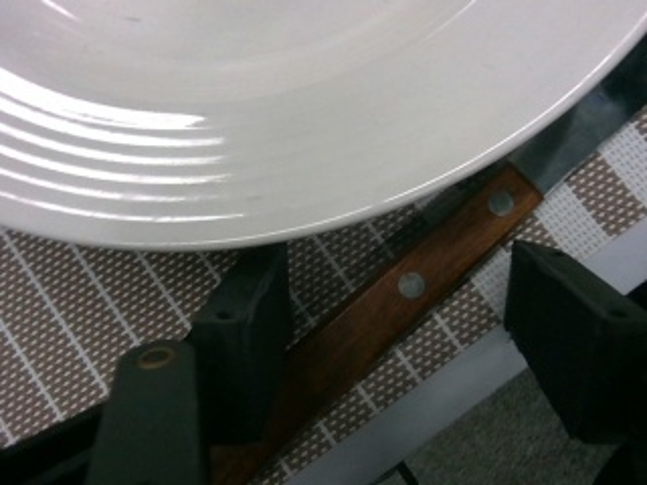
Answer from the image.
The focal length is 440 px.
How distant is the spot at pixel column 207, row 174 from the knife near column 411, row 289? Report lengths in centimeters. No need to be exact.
roughly 5 centimeters
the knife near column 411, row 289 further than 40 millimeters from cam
yes
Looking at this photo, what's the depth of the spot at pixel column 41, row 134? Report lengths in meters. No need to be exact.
roughly 0.09 meters
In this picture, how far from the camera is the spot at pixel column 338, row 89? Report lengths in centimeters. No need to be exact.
roughly 8 centimeters
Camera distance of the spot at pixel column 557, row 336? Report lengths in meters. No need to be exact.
roughly 0.07 meters
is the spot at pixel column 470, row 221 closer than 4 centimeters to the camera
no
